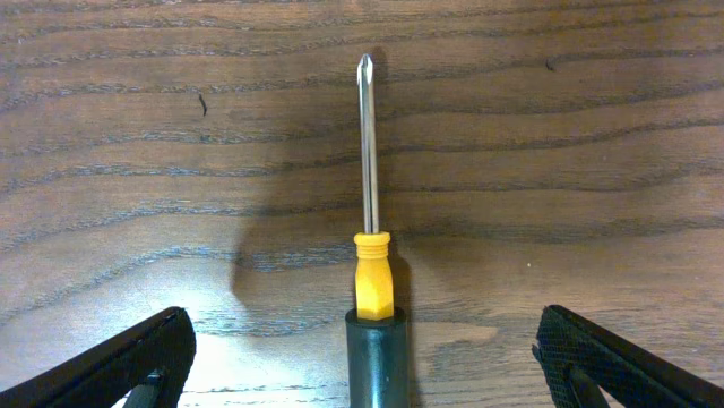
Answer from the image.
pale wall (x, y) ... Not visible
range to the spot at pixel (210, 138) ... 111 mm
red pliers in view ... No
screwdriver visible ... Yes
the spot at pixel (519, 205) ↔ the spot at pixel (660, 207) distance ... 46 mm
